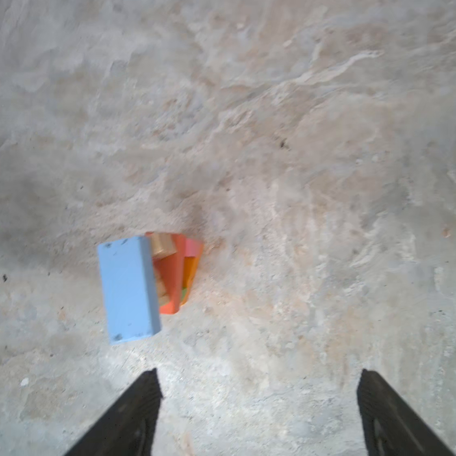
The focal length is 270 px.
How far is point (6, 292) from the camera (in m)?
0.290
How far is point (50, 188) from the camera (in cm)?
29.5
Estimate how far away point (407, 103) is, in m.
0.274
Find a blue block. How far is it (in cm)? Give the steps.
Position in the image: (126, 255)
Opposite edges: (103, 293), (155, 286)
Apparent size = sqrt((155 - 103)^2 + (293 - 286)^2) = 52 px
Real size ≈ 3.2 cm
Depth = focal length * real size / apparent size = 270 * 3.2 / 52 = 16.6 cm
